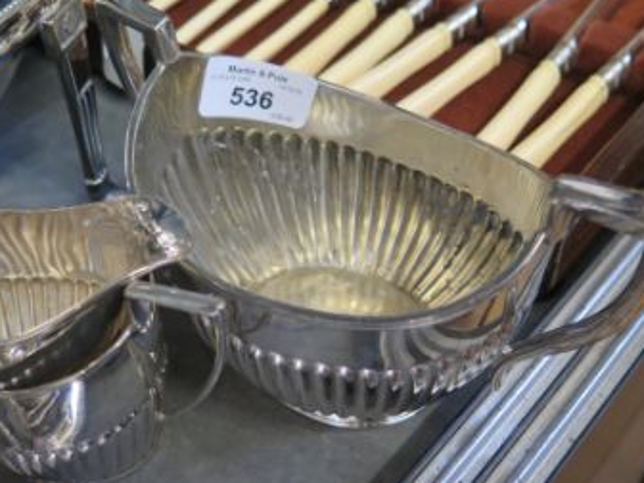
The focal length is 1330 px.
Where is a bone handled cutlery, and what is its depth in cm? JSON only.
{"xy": [520, 31], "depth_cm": 55.0}
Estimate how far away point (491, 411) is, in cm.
43.2
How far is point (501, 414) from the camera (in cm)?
43.1
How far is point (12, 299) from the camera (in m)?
0.43
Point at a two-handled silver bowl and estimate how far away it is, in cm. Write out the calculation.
Position in the image: (361, 236)
Edge pixels: (131, 144), (620, 328)
Span in pixels = sqrt((620 - 131)**2 + (328 - 144)**2) = 522 px
Physical span ~ 17.8 cm
Distance = focal length * physical span / span in pixels = 1330 * 17.8 / 522 = 45.4 cm
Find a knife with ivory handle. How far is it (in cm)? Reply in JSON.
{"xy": [470, 16], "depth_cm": 55.7}
